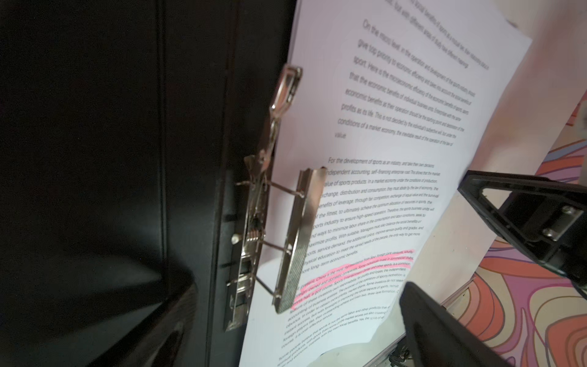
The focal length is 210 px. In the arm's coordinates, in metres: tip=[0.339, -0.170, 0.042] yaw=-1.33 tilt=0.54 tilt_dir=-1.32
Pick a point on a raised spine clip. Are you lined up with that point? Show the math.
Raised spine clip: pixel (298, 242)
Spot straight below the gripper: (289, 292)
Gap right in the image ≈ 0.005 m
Gap up in the image ≈ 0.028 m
Image right, in the arm's axes = (cos(yaw), sin(yaw)) = (cos(-1.33), sin(-1.33)) = (0.238, -0.971)
Image up, in the arm's axes = (-sin(yaw), cos(yaw)) = (0.971, 0.238)
Move = gap right * image right + gap up * image up = 0.005 * (0.238, -0.971) + 0.028 * (0.971, 0.238) = (0.028, 0.002) m
Target = tip + move = (0.339, -0.170) + (0.028, 0.002) = (0.367, -0.168) m
Distance to move = sqrt(0.028^2 + 0.002^2) = 0.028 m
Lined up (within 0.02 m)? 0.028 >= 0.02, so no
